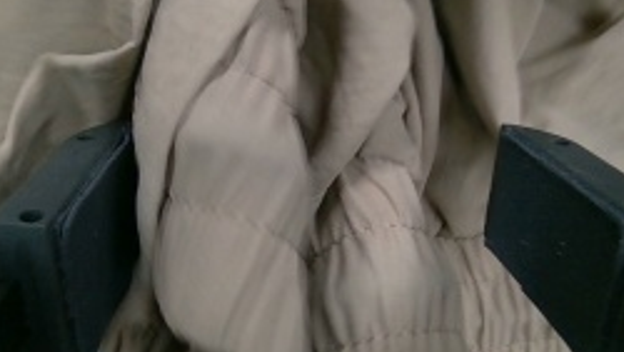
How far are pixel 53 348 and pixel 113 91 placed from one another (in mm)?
52

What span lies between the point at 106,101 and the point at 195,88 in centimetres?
2.5

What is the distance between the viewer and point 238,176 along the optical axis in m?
0.088

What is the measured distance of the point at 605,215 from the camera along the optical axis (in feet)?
0.245

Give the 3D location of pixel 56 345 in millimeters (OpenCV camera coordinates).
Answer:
(-33, 22, 69)

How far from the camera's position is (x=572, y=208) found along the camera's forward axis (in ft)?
0.267

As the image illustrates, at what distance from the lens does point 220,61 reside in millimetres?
91

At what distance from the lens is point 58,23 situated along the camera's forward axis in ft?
0.334

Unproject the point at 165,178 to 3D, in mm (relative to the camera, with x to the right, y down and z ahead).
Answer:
(-24, 0, 89)

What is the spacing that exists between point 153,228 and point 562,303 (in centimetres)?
6.5

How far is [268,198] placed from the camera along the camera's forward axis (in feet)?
0.293

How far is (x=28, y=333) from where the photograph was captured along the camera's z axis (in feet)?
0.225

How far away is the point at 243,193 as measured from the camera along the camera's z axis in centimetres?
8.8

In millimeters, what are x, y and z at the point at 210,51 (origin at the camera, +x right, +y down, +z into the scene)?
(-17, -21, 90)

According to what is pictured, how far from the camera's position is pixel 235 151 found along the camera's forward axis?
87mm
